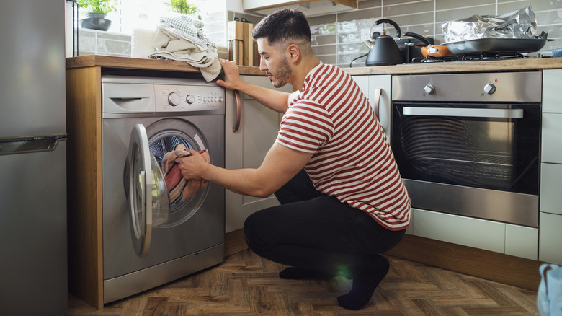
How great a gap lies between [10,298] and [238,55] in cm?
175

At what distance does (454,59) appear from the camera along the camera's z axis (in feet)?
7.34

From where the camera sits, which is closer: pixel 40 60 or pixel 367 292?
pixel 40 60

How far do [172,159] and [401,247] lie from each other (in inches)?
50.8

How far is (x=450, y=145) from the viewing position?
216cm

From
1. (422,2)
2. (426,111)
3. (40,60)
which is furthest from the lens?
(422,2)

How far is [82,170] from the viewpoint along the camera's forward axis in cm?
181

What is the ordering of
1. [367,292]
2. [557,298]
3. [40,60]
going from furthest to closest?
[367,292] → [40,60] → [557,298]

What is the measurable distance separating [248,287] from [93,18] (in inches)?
58.4

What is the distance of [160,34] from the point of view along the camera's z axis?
1953 millimetres

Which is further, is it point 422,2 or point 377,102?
point 422,2

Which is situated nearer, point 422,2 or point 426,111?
point 426,111

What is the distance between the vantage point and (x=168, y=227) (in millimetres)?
1974

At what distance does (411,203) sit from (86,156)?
1.44m

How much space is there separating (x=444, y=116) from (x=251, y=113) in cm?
88

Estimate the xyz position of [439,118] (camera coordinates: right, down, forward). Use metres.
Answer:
(0.70, -0.17, 2.18)

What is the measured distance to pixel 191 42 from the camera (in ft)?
6.57

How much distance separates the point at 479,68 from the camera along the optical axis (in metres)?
2.02

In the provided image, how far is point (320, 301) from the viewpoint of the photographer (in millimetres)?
1899

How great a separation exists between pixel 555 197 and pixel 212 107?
4.65 ft

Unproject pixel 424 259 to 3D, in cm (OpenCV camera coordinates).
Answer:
(68, 48, 234)

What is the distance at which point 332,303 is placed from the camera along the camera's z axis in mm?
1892

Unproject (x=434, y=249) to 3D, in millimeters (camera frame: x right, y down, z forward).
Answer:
(718, 427, 2301)
